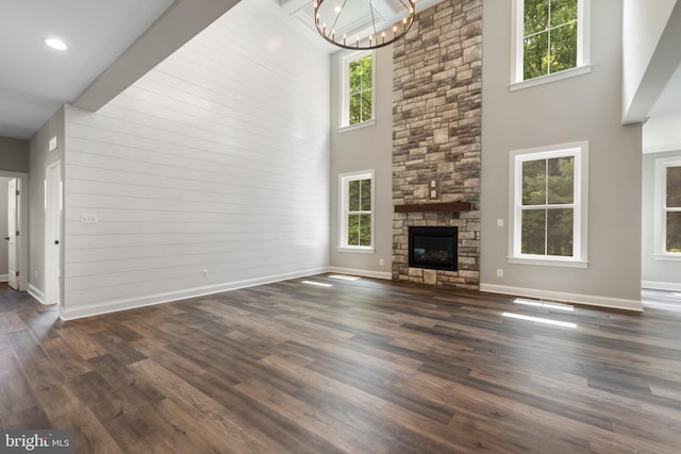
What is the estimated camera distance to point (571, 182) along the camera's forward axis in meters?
4.62

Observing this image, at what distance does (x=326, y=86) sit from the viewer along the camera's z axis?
725 cm

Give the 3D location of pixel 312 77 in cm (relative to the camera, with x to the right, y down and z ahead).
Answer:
(-63, -337, 684)

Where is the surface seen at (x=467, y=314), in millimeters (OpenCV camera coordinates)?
(1619, 1111, 3875)

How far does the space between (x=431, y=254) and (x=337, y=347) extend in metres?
3.50

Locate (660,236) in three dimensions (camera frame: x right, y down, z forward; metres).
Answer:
(5.85, 0.18, 5.57)

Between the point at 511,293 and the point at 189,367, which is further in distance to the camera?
the point at 511,293

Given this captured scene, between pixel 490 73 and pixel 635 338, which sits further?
pixel 490 73

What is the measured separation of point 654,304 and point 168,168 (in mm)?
7306

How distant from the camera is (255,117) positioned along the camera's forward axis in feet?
18.4

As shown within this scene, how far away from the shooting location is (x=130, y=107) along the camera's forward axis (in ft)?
13.2

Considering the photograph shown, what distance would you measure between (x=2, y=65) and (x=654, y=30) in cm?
572

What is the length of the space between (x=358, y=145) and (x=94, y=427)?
20.5 feet

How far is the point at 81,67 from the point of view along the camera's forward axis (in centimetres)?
288

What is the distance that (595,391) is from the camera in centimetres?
207

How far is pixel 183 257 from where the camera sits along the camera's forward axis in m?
4.61

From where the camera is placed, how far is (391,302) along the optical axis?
175 inches

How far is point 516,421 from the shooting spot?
5.74 feet

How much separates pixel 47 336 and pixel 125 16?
10.2 feet

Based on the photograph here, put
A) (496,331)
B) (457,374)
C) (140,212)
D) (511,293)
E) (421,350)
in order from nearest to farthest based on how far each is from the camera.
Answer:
(457,374) < (421,350) < (496,331) < (140,212) < (511,293)

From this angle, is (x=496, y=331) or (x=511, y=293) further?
(x=511, y=293)

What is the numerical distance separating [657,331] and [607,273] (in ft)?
3.78

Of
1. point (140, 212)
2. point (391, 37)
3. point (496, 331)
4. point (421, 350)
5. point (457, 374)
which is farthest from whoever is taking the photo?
point (391, 37)
